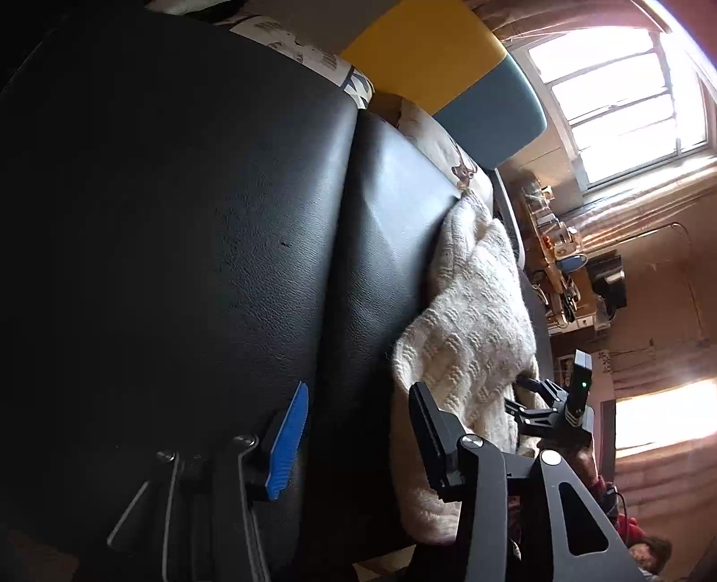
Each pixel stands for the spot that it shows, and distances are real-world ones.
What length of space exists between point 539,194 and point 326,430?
1592 millimetres

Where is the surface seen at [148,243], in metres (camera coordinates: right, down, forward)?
(-0.135, -0.044, 0.134)

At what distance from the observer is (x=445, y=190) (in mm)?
397

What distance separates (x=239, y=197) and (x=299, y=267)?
0.07 m

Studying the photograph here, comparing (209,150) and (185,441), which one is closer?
(185,441)

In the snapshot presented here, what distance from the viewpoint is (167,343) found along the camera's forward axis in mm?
131

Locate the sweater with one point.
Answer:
(471,323)

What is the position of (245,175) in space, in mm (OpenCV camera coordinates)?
(-93, -112, 192)

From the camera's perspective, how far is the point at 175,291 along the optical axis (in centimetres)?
14.1

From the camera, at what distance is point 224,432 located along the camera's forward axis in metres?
0.14

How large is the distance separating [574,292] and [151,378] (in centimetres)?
226.5

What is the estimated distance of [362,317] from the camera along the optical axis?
22.6 centimetres

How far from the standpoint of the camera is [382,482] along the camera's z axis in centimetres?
19.7

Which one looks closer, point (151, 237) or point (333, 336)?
point (151, 237)

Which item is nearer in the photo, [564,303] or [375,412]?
[375,412]

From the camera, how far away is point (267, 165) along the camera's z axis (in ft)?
0.68

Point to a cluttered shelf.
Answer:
[560, 269]

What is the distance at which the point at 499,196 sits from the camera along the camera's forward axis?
916 millimetres

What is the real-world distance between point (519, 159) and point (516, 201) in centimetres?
24.8

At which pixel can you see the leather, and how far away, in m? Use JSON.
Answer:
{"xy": [202, 224], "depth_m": 0.162}
